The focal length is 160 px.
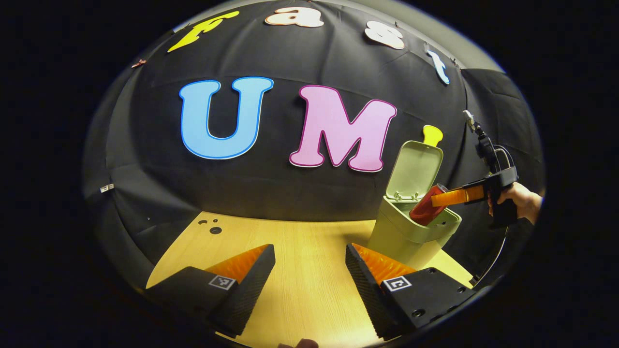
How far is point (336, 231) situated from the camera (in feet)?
2.135

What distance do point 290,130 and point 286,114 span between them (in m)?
0.061

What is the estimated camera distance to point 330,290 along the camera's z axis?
12.86 inches

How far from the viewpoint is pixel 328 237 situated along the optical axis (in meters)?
0.606

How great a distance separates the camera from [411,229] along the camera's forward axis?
258mm

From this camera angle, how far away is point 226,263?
0.090 m

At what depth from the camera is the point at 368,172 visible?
58.9 cm

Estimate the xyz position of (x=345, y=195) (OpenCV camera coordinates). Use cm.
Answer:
(15.1, 9.0, 63.1)

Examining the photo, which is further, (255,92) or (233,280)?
(255,92)

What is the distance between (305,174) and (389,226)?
1.111ft

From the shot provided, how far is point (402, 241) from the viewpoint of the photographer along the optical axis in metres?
0.279

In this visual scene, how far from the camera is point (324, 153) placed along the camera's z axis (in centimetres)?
52.0

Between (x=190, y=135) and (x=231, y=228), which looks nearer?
(x=190, y=135)

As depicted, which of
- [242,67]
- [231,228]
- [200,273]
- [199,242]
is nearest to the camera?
[200,273]

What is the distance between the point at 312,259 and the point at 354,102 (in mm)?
621

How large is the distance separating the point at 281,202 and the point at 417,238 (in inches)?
19.34

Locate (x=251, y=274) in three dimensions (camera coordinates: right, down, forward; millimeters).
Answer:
(-40, 76, 81)

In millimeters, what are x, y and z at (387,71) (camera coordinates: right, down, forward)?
(303, -468, 412)

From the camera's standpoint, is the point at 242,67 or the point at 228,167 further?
the point at 228,167

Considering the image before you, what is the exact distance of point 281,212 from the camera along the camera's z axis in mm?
627

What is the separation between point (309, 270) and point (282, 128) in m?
0.519

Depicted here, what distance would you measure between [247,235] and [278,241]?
0.133 m

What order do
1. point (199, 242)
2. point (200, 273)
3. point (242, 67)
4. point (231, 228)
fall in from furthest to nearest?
1. point (231, 228)
2. point (199, 242)
3. point (242, 67)
4. point (200, 273)
